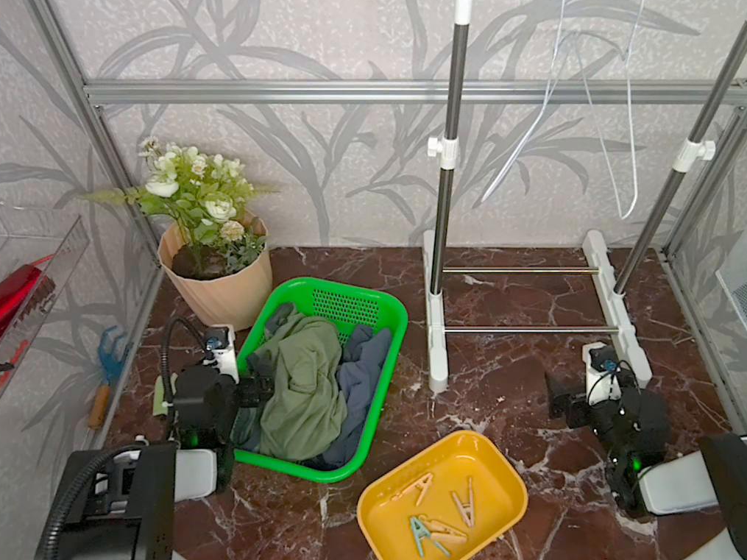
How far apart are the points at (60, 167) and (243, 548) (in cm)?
70.7
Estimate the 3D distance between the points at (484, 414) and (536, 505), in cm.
17.1
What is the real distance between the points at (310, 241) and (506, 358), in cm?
52.2
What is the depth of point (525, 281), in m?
1.177
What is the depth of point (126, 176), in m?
1.092
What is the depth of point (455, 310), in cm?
112.5
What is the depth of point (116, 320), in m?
1.122
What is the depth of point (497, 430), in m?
0.956
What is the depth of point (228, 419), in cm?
79.0
